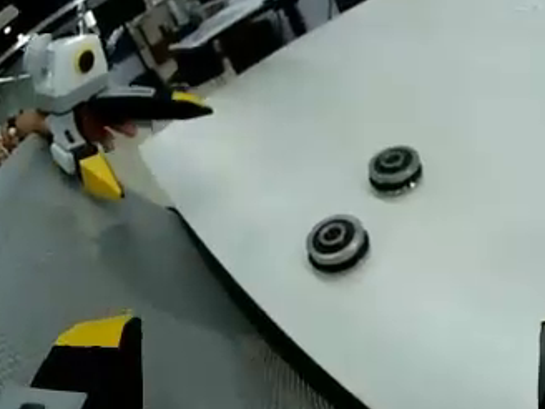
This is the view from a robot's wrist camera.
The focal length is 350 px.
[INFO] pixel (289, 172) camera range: 351 mm.
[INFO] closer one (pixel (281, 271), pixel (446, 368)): Pixel (446, 368).
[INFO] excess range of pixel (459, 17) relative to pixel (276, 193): 134 mm.
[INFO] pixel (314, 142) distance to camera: 370 mm.
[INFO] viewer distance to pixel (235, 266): 289 mm.
